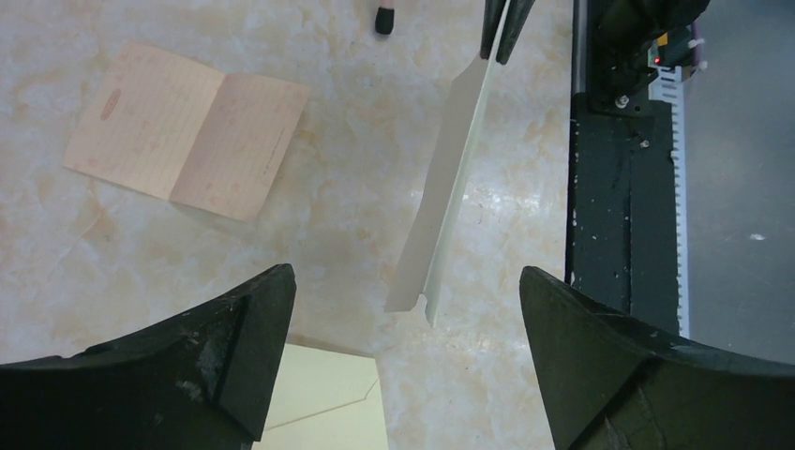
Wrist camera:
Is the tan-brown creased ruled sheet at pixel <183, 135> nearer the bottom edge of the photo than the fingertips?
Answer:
no
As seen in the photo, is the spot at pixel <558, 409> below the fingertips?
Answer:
yes
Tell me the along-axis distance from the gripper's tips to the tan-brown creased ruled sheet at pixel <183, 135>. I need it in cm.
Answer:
23.5
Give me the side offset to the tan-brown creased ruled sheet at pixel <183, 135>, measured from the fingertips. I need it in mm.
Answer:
214 to the left
